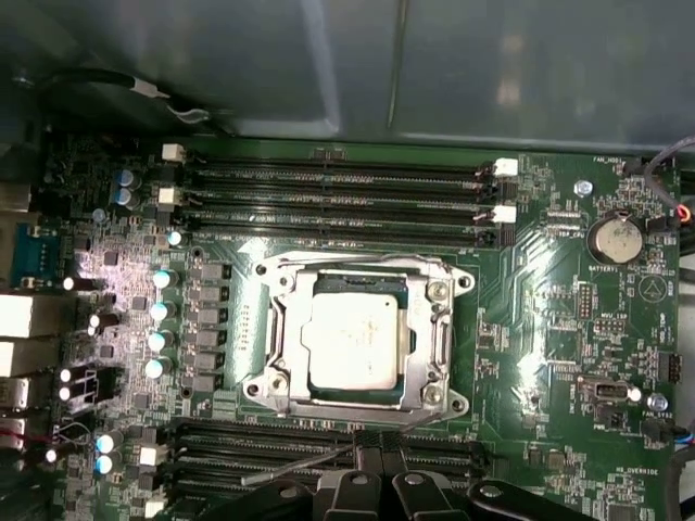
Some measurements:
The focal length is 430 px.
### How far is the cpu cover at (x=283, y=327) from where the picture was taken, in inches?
Approximately 7.7 inches

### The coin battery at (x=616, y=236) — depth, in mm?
Approximately 189 millimetres

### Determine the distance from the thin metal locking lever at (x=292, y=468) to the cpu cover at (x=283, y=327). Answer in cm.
Approximately 6.2 centimetres

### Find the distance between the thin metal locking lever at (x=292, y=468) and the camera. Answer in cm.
Approximately 19.0 centimetres

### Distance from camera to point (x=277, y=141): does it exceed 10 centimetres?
Yep

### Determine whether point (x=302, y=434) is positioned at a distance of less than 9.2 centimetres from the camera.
Nope

